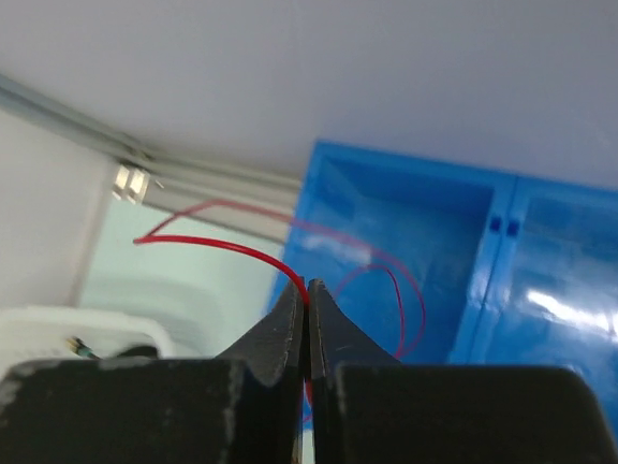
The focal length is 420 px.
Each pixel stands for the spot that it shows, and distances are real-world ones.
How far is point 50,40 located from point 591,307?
459mm

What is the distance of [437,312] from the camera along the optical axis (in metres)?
0.382

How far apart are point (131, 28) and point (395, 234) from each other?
0.909 ft

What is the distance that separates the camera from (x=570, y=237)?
347 mm

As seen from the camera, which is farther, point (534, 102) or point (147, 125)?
point (147, 125)

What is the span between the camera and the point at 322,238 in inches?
14.59

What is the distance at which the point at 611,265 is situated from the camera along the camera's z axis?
33.7cm

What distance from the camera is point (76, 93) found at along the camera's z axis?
0.414m

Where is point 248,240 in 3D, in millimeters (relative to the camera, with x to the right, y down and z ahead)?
(-68, 9, 474)

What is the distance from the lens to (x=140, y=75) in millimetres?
314

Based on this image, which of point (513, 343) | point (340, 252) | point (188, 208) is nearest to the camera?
point (513, 343)

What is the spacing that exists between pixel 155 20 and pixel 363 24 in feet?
0.391

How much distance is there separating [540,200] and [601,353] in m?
0.153

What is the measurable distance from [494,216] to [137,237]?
430 millimetres

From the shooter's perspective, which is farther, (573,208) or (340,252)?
(340,252)

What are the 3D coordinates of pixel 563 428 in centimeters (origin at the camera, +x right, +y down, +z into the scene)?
(1.9, 1.5, 3.0)

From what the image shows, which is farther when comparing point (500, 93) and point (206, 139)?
point (206, 139)

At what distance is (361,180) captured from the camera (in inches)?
14.66

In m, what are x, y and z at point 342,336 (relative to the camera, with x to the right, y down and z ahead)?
(0.007, 0.023, 0.092)

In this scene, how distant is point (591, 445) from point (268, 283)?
0.433m

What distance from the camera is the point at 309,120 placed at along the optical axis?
307mm

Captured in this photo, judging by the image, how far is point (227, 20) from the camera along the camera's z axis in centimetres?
20.4

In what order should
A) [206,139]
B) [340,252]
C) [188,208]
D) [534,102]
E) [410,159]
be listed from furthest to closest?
[188,208] → [206,139] → [340,252] → [410,159] → [534,102]
